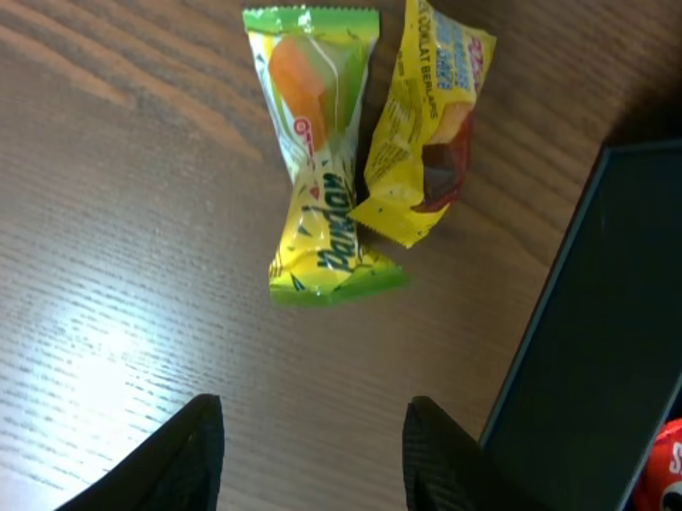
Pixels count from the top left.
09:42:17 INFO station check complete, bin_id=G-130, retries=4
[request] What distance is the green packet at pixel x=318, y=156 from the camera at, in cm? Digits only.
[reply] 17.5
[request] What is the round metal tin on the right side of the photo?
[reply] It isn't round; it's a dark, straight-edged box or tray.
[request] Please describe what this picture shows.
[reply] A gripper's two black fingers point toward two small snack packets on a brown wooden surface, with a dark straight-edged box or tray and part of a red wrapper at the right.
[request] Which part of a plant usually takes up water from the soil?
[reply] The roots
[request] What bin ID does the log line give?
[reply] G-130
